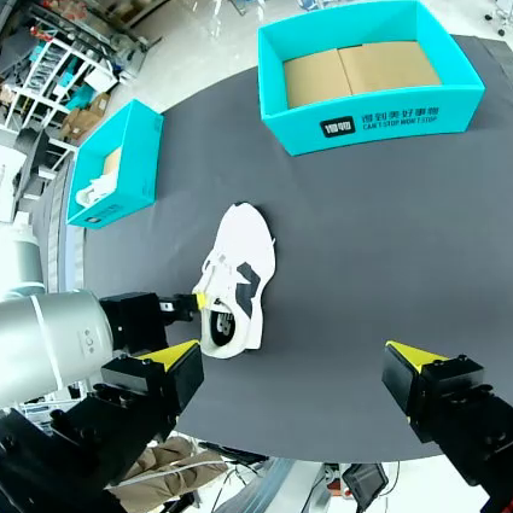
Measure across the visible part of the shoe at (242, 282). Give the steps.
Physical span ≈ 11.7 cm
Edge pixels: (202, 274), (265, 287)
Apparent span = √((265 - 202)² + (287 - 274)²) = 64 px
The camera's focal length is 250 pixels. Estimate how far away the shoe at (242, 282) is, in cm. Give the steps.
Distance from the camera = focal length × physical span / apparent span = 250 × 11.7 / 64 = 45.7 cm
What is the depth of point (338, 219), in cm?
45.1
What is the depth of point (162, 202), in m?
0.599
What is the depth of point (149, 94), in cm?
193.8
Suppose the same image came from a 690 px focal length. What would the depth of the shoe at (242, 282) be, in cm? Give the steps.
Distance from the camera = focal length × physical span / apparent span = 690 × 11.7 / 64 = 126.1 cm
